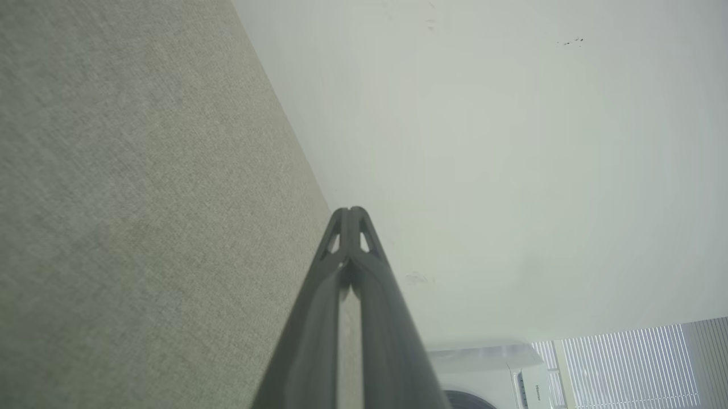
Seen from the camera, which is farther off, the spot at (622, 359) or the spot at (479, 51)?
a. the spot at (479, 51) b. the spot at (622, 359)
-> b.
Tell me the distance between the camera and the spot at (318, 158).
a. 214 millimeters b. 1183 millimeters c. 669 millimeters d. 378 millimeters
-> c.
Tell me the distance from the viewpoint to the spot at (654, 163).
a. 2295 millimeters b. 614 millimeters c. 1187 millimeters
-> b.
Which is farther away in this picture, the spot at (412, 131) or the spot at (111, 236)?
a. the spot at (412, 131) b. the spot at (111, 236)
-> a.
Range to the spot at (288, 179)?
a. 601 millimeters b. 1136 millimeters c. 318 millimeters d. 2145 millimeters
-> c.
